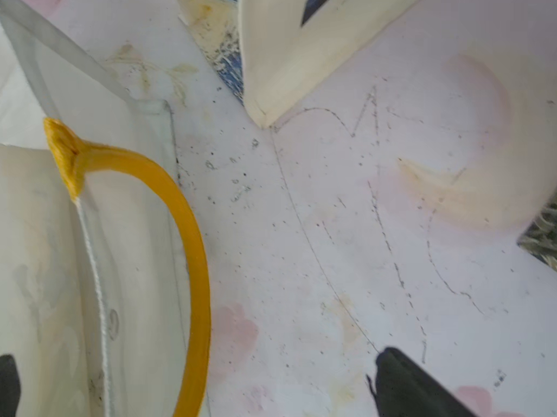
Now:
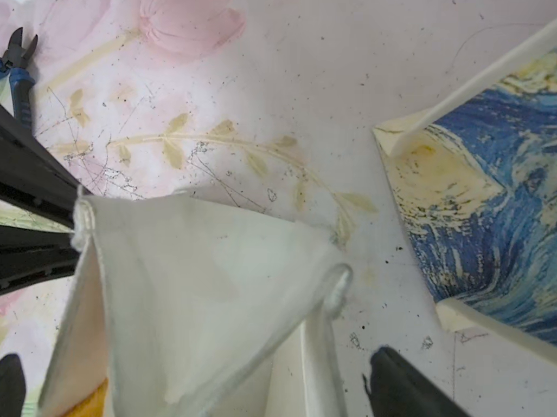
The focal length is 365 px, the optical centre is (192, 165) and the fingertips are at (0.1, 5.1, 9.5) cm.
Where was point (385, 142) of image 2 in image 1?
[186, 19]
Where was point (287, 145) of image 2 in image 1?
[126, 51]
